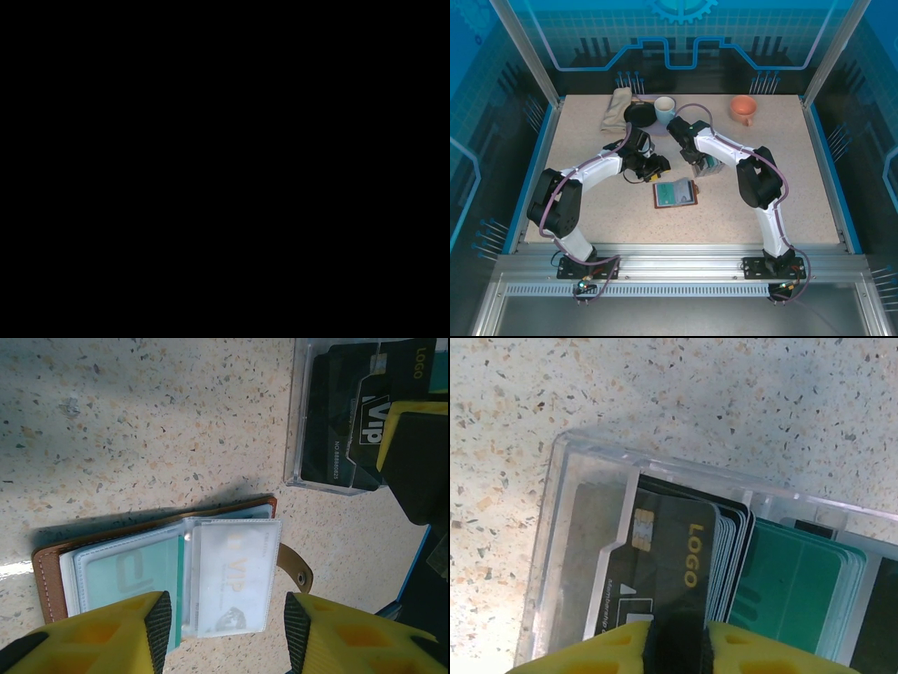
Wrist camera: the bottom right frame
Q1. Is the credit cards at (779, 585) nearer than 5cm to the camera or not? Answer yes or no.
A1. no

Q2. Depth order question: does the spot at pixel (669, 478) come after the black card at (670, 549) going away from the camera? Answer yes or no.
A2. yes

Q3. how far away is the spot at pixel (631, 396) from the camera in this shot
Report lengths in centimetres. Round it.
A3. 14cm

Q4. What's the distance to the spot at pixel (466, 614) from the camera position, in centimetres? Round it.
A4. 13cm

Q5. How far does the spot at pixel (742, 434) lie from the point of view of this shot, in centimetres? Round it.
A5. 16cm

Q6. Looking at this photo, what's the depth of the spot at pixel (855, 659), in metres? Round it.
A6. 0.11m

